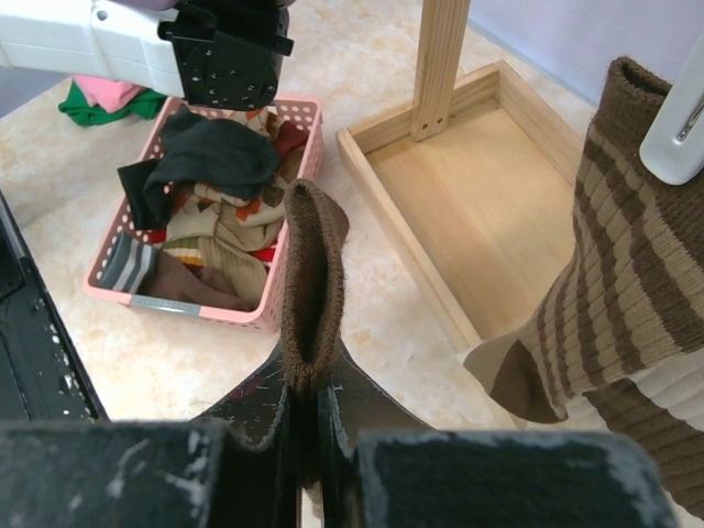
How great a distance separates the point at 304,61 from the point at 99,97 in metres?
0.307

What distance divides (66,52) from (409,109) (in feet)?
1.295

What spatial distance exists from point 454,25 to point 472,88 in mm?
135

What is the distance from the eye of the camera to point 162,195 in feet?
1.746

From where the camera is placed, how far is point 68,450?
0.101 ft

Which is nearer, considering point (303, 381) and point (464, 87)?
point (303, 381)

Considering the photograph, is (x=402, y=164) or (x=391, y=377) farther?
(x=402, y=164)

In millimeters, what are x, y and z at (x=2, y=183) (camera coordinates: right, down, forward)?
(-523, -121, 679)

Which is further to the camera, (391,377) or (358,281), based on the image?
(358,281)

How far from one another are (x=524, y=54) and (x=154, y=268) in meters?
0.591

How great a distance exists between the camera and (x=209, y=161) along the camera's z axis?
0.522 m

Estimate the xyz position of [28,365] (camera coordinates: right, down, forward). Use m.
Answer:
(-0.389, 0.122, 0.544)

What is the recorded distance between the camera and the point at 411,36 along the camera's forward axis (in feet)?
2.393

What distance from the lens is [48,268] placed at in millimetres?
609

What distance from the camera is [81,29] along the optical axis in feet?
0.933

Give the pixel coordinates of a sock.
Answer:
(312, 276)

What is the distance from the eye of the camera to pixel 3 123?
0.745 meters

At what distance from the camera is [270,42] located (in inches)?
11.19
